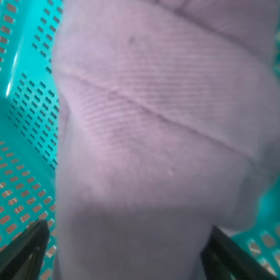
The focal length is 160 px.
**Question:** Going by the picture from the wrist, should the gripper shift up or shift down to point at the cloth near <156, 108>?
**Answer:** Up.

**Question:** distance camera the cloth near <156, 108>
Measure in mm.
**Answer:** 56 millimeters.

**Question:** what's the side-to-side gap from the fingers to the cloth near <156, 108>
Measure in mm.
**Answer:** 12 millimeters right.

